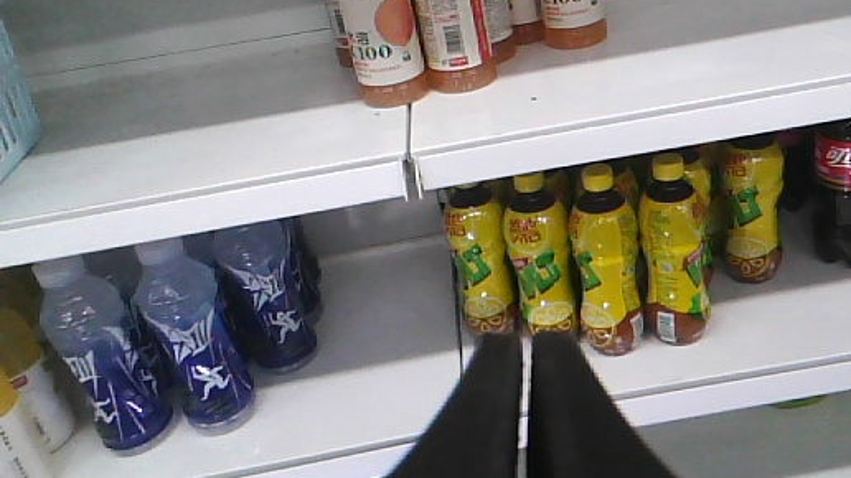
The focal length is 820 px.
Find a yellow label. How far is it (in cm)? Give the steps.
Location: (536, 238)
Edges: (514, 273), (568, 267)
Span in the image = sqrt((568 - 514)^2 + (273 - 267)^2) = 54 px
Actual span: about 5.5 cm
Depth = focal length * actual span / span in the image = 820 * 5.5 / 54 = 83.5 cm
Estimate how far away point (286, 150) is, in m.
0.697
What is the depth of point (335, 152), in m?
0.680
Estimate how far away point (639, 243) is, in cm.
82.1
